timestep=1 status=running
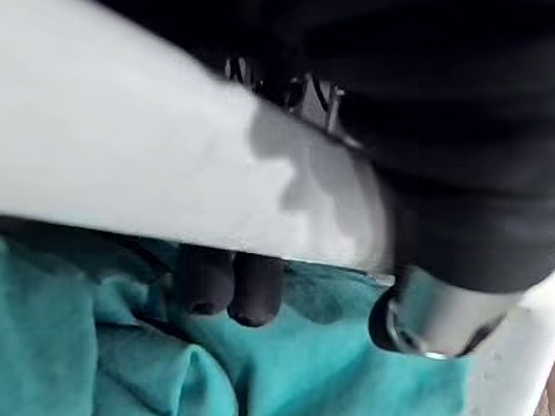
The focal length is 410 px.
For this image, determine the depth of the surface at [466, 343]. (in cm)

8.2 cm.

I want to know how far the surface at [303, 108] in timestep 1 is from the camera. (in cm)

8.9 cm.

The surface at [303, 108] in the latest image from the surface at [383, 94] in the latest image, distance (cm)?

3.5 cm.

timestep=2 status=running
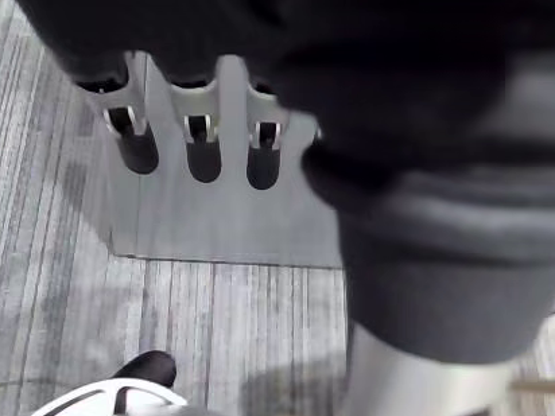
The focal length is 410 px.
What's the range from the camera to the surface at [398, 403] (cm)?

6.4 cm.

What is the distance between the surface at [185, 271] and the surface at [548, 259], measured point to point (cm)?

57.7 cm.

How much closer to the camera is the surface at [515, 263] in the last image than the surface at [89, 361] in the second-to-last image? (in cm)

4.1 cm.

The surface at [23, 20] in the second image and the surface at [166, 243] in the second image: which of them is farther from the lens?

The surface at [23, 20] in the second image.

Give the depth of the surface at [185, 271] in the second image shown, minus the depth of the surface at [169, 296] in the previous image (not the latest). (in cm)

47.3 cm.

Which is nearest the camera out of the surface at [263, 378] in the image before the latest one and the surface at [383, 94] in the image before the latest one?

The surface at [383, 94] in the image before the latest one.

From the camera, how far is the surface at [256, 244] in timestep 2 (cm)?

58.2 cm.

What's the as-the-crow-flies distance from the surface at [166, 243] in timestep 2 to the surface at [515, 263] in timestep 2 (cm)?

54.1 cm.

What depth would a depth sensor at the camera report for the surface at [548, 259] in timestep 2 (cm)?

4.9 cm.

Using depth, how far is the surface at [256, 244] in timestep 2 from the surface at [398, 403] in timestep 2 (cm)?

52.1 cm.

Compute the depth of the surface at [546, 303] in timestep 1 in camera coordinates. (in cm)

17.6 cm.

